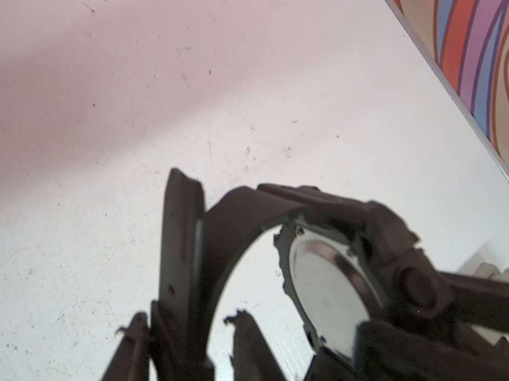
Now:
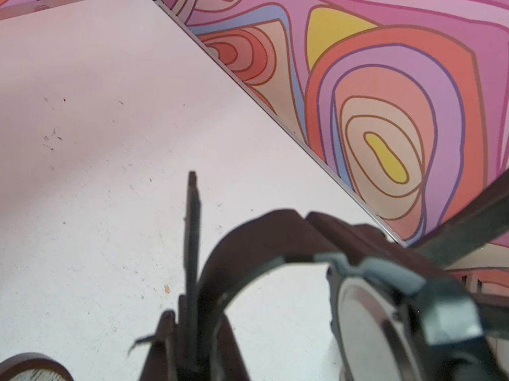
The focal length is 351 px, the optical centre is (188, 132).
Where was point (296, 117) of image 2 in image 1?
[432, 22]
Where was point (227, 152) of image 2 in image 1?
[322, 53]
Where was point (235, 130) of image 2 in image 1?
[340, 26]
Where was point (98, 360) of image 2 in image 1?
[107, 269]
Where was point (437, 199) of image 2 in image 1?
out of view
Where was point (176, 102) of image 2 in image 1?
out of view
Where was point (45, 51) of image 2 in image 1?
out of view
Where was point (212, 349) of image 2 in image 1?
on the gripper
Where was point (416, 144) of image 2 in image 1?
out of view
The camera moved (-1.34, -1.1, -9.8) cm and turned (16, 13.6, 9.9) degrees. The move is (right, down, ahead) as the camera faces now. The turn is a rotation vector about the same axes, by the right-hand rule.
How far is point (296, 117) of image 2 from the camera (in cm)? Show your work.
Match in image 1: (432, 22)
Lens distortion: small, but non-square pixels can throw off triangulation
Depth ≈ 63.8 cm
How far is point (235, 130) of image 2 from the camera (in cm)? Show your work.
Match in image 1: (340, 26)
Lens distortion: small, but non-square pixels can throw off triangulation
Depth ≈ 53.0 cm
